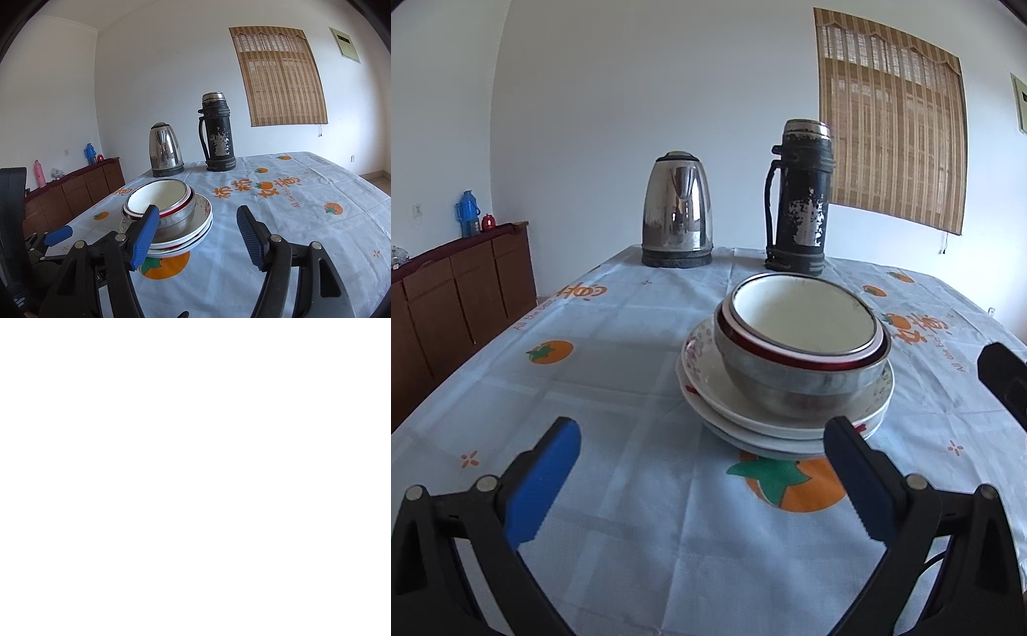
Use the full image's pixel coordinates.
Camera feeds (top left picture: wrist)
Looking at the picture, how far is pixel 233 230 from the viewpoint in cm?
25.8

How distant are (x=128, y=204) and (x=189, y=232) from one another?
0.108 m

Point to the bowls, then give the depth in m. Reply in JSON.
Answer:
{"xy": [158, 195], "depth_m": 0.283}

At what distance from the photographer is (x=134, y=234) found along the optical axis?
81 mm

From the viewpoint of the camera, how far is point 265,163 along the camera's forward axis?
2.053ft

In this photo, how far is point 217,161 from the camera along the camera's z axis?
0.625 metres

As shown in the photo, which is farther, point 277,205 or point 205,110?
point 205,110

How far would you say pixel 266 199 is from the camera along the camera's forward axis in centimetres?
34.2

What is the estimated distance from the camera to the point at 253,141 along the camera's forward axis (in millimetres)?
1802

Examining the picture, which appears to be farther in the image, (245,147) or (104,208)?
(245,147)

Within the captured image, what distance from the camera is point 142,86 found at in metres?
1.926

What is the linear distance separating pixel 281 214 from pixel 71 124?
2.833m

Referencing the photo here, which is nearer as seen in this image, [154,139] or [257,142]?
[154,139]

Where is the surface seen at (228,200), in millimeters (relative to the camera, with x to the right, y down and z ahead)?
(81, 82, 376)

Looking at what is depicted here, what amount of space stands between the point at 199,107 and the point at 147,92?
83.5 centimetres

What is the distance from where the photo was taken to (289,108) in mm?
1577

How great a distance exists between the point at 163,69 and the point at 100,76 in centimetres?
144.3

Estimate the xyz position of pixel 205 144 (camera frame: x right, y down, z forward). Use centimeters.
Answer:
(3.6, -10.8, 67.3)
